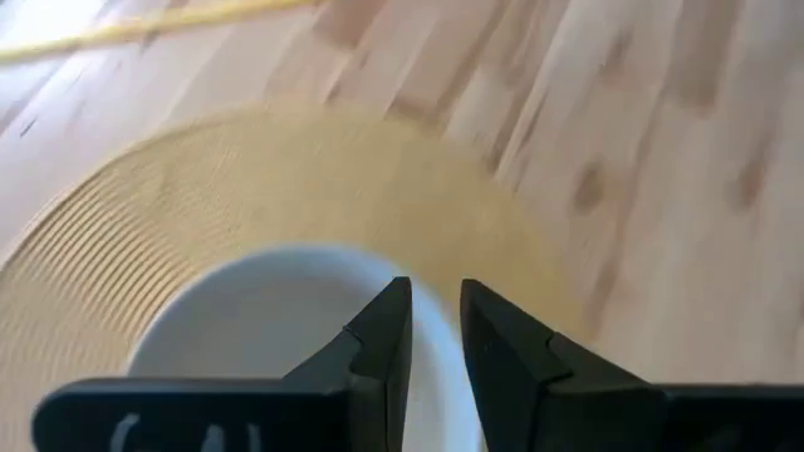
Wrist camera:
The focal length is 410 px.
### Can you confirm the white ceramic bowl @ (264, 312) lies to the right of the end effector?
Nope

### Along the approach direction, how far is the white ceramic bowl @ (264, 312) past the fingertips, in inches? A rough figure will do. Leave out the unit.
4

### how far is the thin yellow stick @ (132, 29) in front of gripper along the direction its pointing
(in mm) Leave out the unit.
271

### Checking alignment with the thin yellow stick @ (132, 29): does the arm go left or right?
left

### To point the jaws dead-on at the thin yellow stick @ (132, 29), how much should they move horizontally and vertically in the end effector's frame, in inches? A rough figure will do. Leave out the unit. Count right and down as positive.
[-9, -4]

